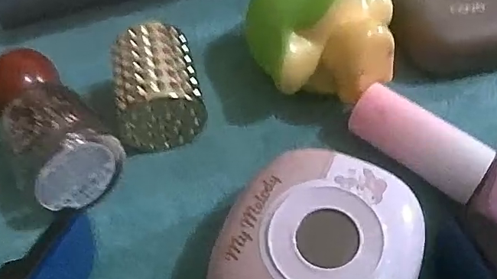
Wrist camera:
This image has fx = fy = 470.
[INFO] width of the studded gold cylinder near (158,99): 23 mm
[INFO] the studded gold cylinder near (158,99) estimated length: 38 mm
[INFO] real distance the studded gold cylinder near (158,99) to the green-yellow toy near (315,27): 47 mm
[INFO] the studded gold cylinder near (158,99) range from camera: 122 mm
